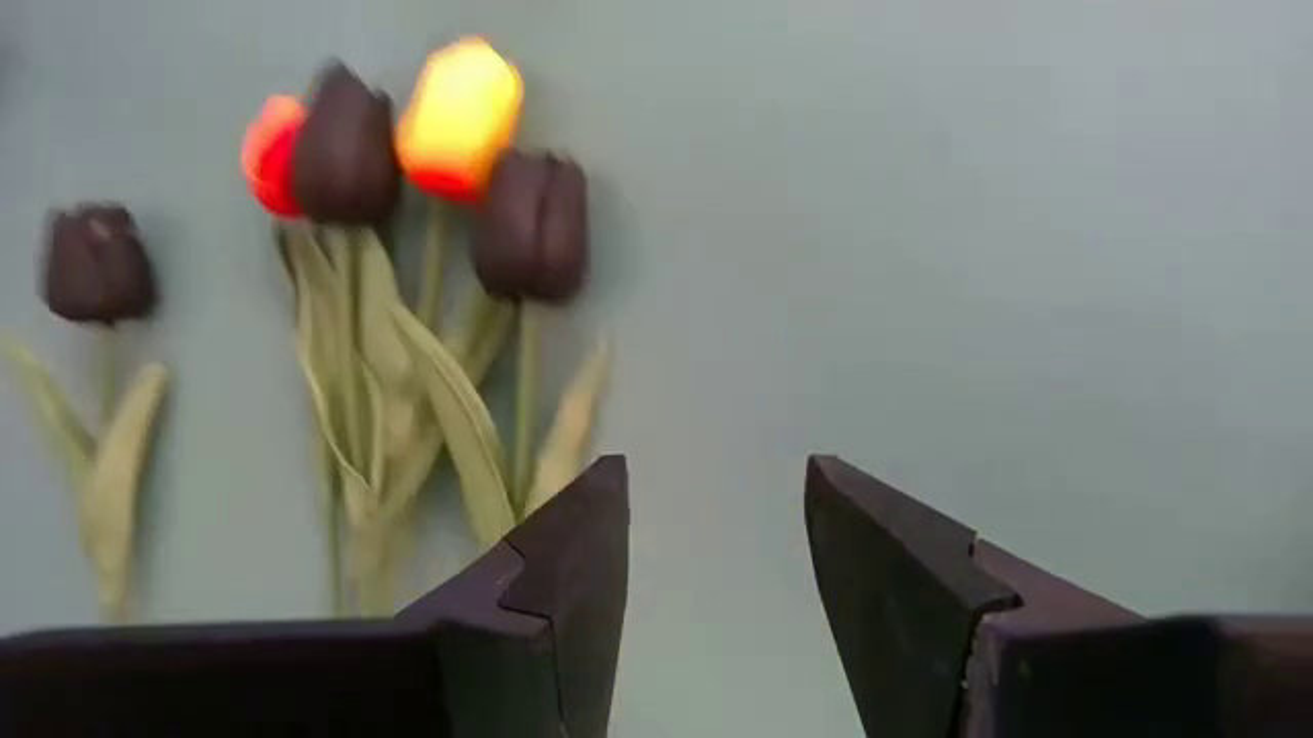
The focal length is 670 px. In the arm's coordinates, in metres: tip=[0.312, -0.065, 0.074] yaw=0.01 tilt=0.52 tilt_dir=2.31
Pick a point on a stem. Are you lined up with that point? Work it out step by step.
Stem: pixel (526, 361)
Going straight down, the gripper lands at: (810, 442)
Gap right in the image: about -0.087 m
Gap up in the image: about 0.023 m
Image right, in the arm's axes = (cos(yaw), sin(yaw)) = (cos(0.01), sin(0.01)) = (1.000, 0.010)
Image up, in the arm's axes = (-sin(yaw), cos(yaw)) = (-0.010, 1.000)
Move = gap right * image right + gap up * image up = -0.087 * (1.000, 0.010) + 0.023 * (-0.010, 1.000) = (-0.087, 0.022) m
Target = tip + move = (0.312, -0.065) + (-0.087, 0.022) = (0.225, -0.043) m
Length of the move = sqrt((-0.087)^2 + 0.022^2) = 0.090 m
Lined up (within 0.02 m)? 0.090 >= 0.02, so no
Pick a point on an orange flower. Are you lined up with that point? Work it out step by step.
Orange flower: pixel (462, 113)
Going straight down, the gripper lands at: (810, 442)
Gap right in the image: about -0.094 m
Gap up in the image: about 0.093 m
Image right, in the arm's axes = (cos(yaw), sin(yaw)) = (cos(0.01), sin(0.01)) = (1.000, 0.010)
Image up, in the arm's axes = (-sin(yaw), cos(yaw)) = (-0.010, 1.000)
Move = gap right * image right + gap up * image up = -0.094 * (1.000, 0.010) + 0.093 * (-0.010, 1.000) = (-0.095, 0.092) m
Target = tip + move = (0.312, -0.065) + (-0.095, 0.092) = (0.217, 0.027) m
Length of the move = sqrt((-0.095)^2 + 0.092^2) = 0.132 m
Lined up (within 0.02 m)? 0.132 >= 0.02, so no
